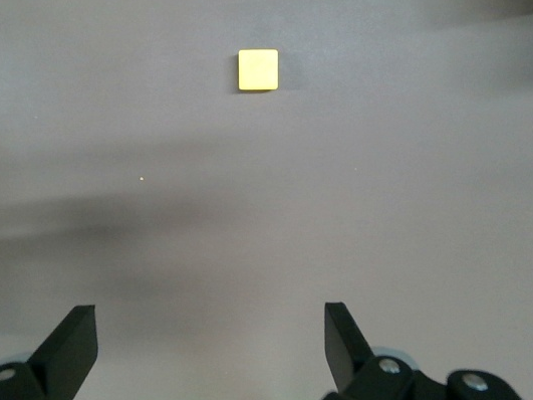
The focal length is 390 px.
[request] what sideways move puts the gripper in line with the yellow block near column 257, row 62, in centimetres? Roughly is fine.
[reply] Right by 4 centimetres.
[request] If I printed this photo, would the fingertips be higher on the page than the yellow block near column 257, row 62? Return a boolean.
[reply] False.
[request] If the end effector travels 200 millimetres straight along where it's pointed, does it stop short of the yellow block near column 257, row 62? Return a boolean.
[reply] True
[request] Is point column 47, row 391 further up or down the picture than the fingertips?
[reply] Down.
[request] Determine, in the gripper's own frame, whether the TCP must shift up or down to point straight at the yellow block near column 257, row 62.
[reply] Up.
